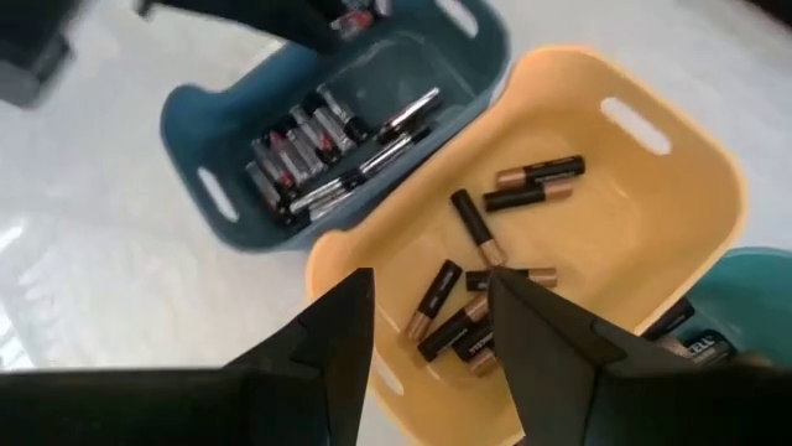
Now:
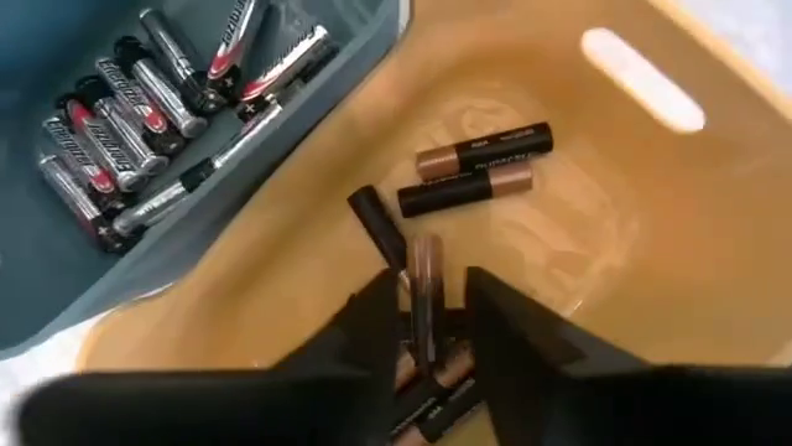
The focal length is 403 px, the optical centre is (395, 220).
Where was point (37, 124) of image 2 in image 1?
[247, 143]
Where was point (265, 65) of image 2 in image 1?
[398, 114]
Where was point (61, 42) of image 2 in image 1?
[276, 94]
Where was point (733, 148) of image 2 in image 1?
[686, 160]
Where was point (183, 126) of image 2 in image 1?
[342, 147]
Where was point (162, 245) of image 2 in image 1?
[365, 198]
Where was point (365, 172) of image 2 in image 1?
[462, 182]
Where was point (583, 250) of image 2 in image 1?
[605, 236]
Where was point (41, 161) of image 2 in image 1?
[246, 165]
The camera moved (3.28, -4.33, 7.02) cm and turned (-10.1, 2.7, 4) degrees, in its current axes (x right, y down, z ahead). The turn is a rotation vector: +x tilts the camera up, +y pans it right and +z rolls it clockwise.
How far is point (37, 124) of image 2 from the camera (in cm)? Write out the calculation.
Same point in image 1: (247, 143)
Lens distortion: small
Corrected for the turn = (247, 143) rotated by (10.1, -2.7, -4) degrees = (209, 76)
Parallax in x = 209 - 37 = 172 px
Pixels from centre = 209 - 395 = -186 px
Depth = (focal length * move right - pixels from centre * move ahead) / parallax = (403 * 3.28 - (-186) * 7.02) / 172 = (1321.84 - (-1305.72)) / 172 = 2627.56 / 172 = 15.3 cm
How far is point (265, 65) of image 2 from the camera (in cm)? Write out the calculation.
Same point in image 1: (398, 114)
Lens distortion: small
Corrected for the turn = (398, 114) rotated by (10.1, -2.7, -4) degrees = (368, 34)
Parallax in x = 368 - 265 = 103 px
Pixels from centre = 368 - 395 = -27 px
Depth = (focal length * move right - pixels from centre * move ahead) / parallax = (403 * 3.28 - (-27) * 7.02) / 103 = (1321.84 - (-189.54)) / 103 = 1511.38 / 103 = 14.7 cm
